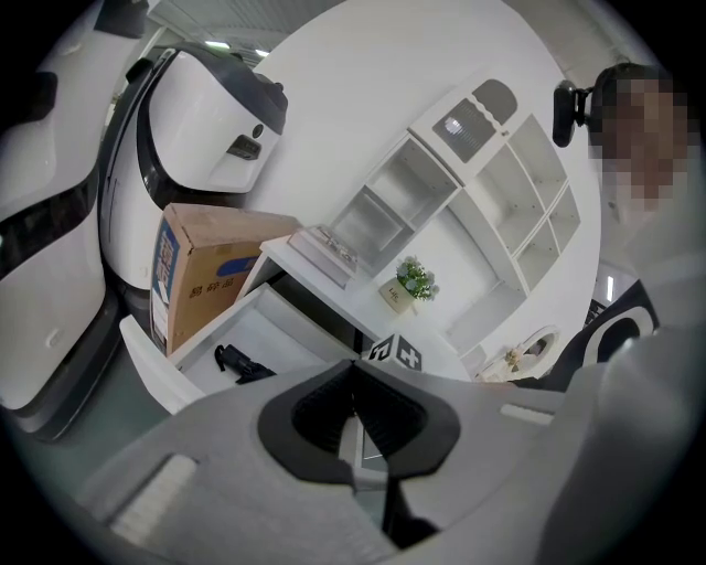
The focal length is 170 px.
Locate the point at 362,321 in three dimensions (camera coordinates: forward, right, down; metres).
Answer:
(0.346, 0.018, 0.088)

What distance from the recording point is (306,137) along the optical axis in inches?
27.62

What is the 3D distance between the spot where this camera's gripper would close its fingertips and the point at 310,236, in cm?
33.8

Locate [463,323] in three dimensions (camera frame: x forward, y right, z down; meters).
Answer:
(0.938, 0.707, 0.280)

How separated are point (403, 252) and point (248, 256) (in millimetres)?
729

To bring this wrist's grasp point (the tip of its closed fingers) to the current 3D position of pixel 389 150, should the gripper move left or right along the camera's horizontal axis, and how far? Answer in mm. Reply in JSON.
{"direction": "right", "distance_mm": 126}

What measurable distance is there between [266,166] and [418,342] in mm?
1134

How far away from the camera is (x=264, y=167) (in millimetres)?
767

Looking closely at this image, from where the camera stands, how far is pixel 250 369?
0.847ft

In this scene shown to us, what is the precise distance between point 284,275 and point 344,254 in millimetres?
269

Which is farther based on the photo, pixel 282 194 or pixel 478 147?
pixel 282 194

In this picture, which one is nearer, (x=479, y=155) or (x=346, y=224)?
(x=479, y=155)

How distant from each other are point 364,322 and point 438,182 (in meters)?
0.687

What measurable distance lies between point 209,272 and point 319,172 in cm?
71.5

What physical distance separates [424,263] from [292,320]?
75.8 cm

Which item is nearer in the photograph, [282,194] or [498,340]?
[282,194]

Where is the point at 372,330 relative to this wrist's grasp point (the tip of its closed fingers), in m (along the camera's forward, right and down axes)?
(0.236, 0.032, 0.054)

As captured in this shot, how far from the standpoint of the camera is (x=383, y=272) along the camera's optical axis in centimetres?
91.7

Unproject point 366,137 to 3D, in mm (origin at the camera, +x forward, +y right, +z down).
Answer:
(684, 65, -721)

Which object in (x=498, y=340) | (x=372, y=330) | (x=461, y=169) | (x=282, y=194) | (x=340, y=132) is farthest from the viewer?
(x=498, y=340)

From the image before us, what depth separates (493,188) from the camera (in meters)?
0.703

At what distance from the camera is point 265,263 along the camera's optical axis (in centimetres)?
33.6

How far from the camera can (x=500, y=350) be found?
111.9 cm

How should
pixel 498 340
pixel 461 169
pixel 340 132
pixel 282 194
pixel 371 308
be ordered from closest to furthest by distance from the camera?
pixel 371 308
pixel 461 169
pixel 340 132
pixel 282 194
pixel 498 340

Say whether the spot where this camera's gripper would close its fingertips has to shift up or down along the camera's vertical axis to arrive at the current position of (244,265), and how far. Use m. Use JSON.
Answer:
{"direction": "up", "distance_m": 0.100}

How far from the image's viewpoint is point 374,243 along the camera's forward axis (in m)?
0.892

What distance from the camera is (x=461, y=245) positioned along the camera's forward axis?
84.1 cm
